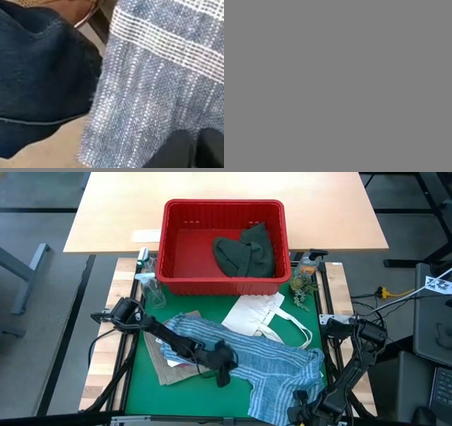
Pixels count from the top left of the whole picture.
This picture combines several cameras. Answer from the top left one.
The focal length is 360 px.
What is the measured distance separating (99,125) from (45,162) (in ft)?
3.647

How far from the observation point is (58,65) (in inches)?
15.35

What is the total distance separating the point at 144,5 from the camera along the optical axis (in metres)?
0.122

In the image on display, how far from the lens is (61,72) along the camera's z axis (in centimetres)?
39.4

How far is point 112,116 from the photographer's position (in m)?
0.133

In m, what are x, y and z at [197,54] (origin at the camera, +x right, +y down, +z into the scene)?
(0.027, -0.009, 0.111)

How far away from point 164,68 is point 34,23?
30.7 centimetres

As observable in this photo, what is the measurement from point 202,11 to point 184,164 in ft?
0.175

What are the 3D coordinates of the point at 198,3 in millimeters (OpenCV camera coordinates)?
(27, -25, 109)

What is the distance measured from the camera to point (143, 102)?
0.124 meters

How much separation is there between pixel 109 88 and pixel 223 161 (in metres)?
0.065

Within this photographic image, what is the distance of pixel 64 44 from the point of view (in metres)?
0.404

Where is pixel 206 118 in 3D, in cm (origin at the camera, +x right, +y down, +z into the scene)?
(3.0, 1.1, 11.0)

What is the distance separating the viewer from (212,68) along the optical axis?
10.8 centimetres

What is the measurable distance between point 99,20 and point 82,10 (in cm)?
10.9

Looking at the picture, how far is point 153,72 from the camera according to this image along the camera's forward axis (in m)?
0.121

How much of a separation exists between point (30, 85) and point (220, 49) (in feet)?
0.913

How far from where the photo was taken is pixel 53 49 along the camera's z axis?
0.387 metres
